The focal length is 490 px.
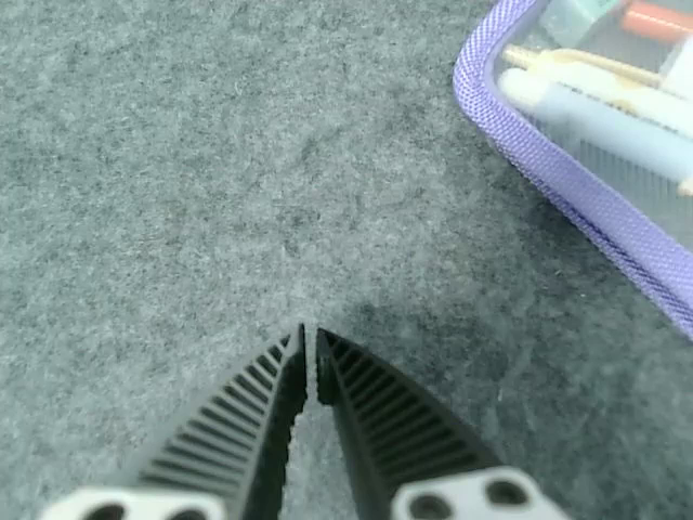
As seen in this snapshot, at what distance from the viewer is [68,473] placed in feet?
0.497

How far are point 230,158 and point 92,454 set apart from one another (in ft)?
0.347

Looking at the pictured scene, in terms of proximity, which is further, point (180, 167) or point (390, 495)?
point (180, 167)

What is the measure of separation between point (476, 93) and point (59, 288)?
15.4 centimetres

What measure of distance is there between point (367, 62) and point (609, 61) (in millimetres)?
80

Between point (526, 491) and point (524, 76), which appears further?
point (524, 76)

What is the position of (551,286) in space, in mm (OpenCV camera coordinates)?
(64, 8, 152)

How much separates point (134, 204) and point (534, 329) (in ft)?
0.460

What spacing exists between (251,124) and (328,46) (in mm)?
41

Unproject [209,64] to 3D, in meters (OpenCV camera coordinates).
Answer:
(-0.051, -0.074, 0.185)

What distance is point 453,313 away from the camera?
15.3 centimetres

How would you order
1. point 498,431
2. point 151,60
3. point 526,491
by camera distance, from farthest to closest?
1. point 151,60
2. point 498,431
3. point 526,491

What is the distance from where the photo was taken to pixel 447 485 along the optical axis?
0.245 feet

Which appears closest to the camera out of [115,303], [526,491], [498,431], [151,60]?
[526,491]

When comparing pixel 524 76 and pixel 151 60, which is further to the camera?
pixel 151 60

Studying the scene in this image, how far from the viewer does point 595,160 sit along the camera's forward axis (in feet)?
0.513

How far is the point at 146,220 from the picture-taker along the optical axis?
17.1 centimetres

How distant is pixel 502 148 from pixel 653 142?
4.4 centimetres

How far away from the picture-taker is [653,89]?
14.9 centimetres

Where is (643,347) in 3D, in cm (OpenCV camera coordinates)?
(8.9, 2.6, 14.6)

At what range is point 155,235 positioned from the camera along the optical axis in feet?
0.555

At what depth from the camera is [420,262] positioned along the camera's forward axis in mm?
158

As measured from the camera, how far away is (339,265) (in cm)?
16.0
